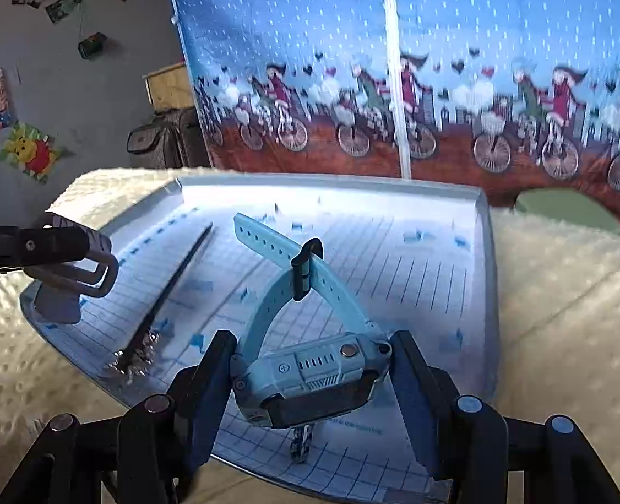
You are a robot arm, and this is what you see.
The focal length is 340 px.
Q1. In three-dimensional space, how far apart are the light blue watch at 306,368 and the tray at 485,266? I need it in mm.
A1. 151 mm.

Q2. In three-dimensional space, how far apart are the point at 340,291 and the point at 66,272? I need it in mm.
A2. 161 mm.

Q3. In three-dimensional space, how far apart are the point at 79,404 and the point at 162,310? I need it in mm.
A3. 97 mm.

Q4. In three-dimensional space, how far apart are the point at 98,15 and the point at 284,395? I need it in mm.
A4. 2618 mm.

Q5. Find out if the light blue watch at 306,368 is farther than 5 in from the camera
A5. No.

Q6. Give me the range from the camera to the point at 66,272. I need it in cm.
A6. 16.4 cm.

